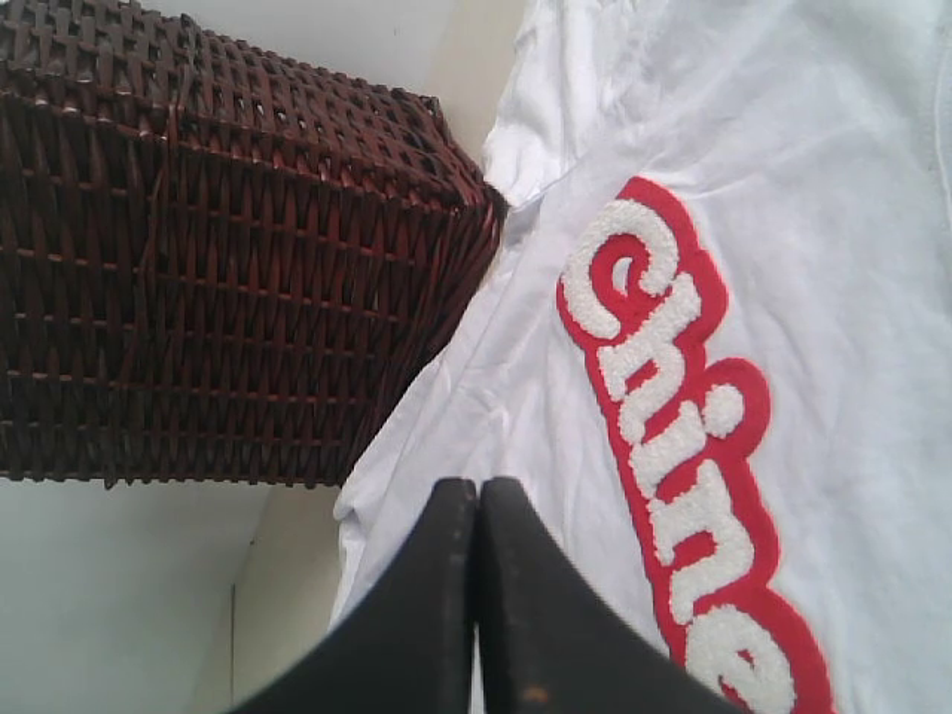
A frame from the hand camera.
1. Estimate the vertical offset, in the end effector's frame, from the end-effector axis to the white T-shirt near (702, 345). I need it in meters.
The up/down offset of the white T-shirt near (702, 345) from the tool axis, in the gripper's own frame, is 0.033 metres down.
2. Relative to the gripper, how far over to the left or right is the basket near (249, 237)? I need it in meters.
The TCP must translate sideways to align with the basket, by 0.132 metres left.
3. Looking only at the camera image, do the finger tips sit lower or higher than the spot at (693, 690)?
In the camera image, the finger tips appear higher than the spot at (693, 690).
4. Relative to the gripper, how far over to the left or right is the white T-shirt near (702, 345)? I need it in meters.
The TCP must translate sideways to align with the white T-shirt, by 0.091 metres right.
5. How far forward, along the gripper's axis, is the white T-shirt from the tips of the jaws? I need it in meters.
Moving straight along its axis, the tool tip reaches the level of the white T-shirt after 0.168 metres.
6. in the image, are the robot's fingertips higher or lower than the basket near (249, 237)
The robot's fingertips are lower in the image.
